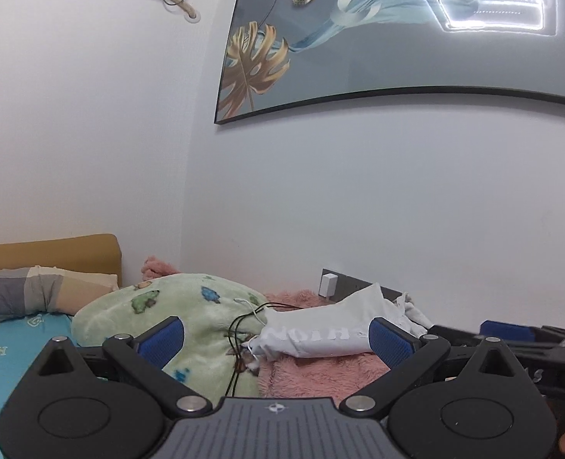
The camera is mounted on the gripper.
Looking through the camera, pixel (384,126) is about 70 cm away.
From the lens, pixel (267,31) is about 99 cm away.
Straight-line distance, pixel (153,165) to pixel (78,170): 42 cm.
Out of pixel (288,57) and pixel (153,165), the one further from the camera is pixel (153,165).
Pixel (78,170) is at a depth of 116 cm.
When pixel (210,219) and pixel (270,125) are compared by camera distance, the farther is pixel (210,219).
